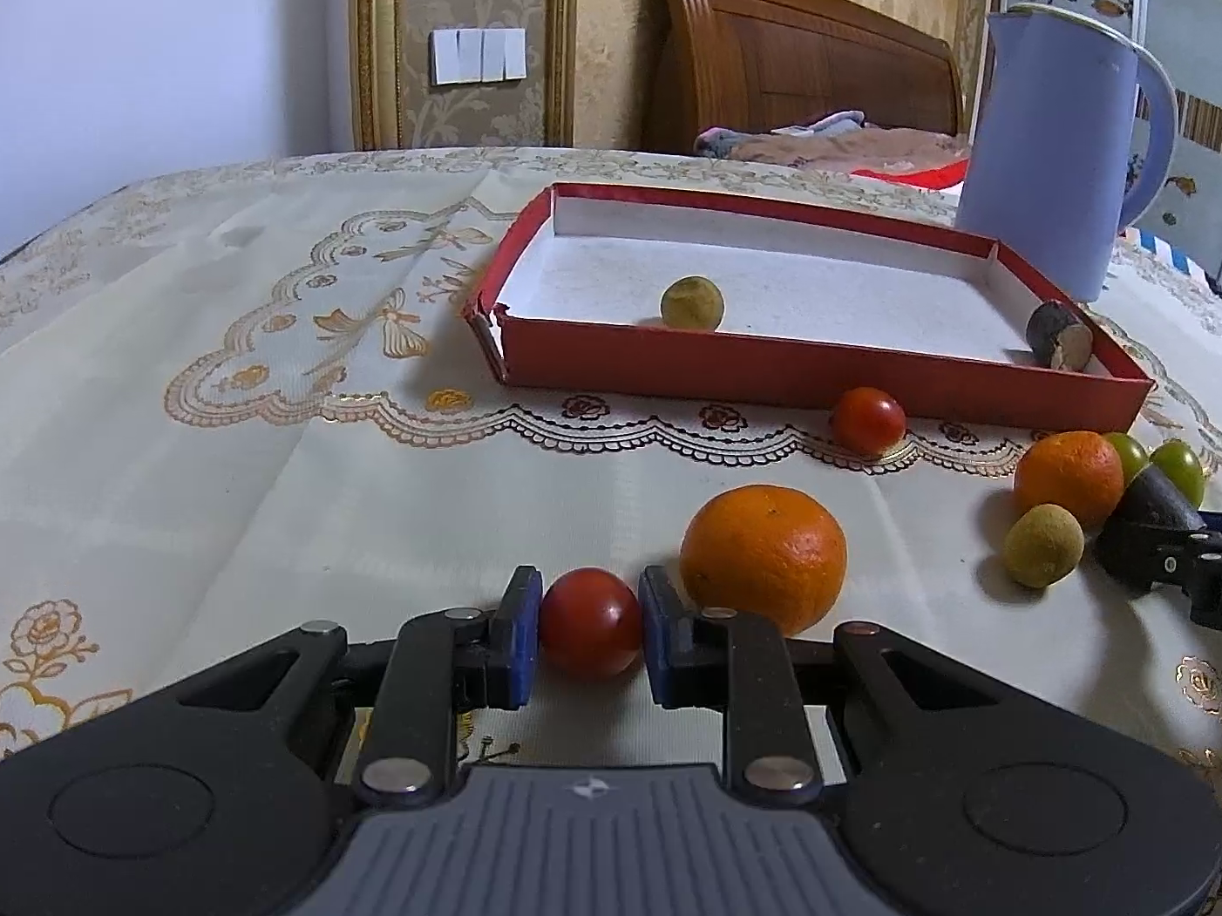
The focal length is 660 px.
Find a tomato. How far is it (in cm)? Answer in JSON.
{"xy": [594, 620], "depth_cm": 13.2}
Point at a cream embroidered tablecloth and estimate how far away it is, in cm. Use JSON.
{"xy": [204, 475], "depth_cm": 20.5}
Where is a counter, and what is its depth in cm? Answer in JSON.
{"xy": [247, 475], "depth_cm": 20.8}
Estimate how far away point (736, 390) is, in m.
0.251
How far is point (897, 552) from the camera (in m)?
0.192
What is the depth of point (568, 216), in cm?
39.9
